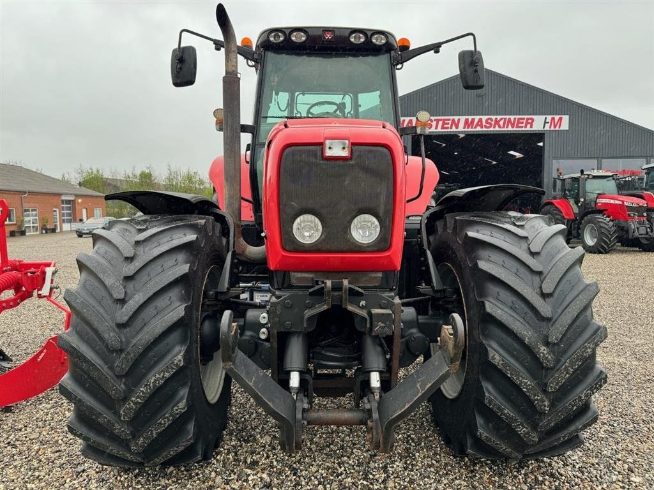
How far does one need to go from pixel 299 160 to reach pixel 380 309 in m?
0.76

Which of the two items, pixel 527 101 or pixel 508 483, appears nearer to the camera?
pixel 508 483

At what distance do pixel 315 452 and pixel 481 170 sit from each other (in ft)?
77.8

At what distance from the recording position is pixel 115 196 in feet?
8.05

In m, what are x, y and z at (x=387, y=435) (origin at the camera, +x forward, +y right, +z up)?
(1.85, 0.25, -0.78)

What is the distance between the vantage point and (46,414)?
9.91 feet

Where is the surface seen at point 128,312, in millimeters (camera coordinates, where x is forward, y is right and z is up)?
(1910, -835, -287)

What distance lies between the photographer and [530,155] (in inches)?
867

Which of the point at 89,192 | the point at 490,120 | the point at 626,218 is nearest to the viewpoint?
the point at 626,218

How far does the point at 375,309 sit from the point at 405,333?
1.21ft

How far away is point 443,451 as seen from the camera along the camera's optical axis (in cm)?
248

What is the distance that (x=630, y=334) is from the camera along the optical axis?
16.9 feet

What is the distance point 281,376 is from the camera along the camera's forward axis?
2.18 m

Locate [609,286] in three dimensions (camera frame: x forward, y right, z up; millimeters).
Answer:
(8148, 5078, -752)

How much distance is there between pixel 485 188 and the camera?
249 cm

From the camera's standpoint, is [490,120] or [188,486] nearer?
[188,486]

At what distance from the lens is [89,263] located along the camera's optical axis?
208cm

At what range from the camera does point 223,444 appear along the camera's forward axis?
2.54 metres

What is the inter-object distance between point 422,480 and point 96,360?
1625 millimetres

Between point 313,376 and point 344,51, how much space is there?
2.30 metres

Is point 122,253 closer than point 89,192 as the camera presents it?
Yes

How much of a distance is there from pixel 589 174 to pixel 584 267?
18.7 feet

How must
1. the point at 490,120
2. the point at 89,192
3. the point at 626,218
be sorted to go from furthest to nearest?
the point at 89,192 → the point at 490,120 → the point at 626,218
